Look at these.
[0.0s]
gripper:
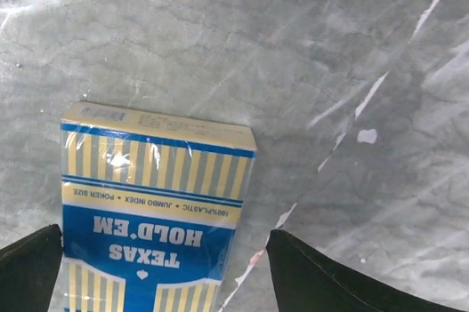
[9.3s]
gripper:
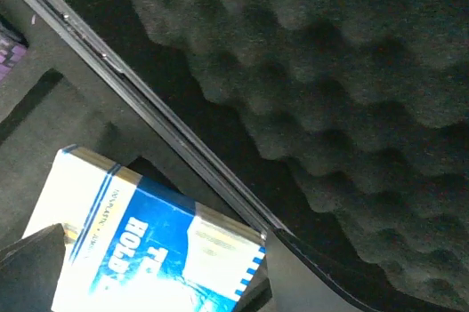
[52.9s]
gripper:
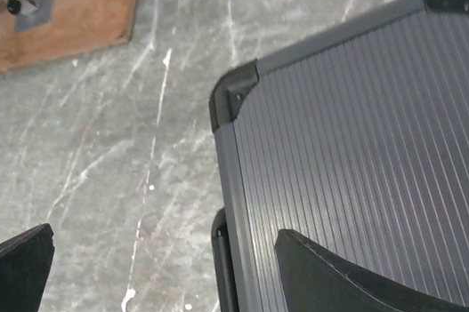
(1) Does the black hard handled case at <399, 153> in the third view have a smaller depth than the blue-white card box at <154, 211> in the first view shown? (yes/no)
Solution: No
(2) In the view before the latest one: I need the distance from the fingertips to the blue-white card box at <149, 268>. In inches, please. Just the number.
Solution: 0.6
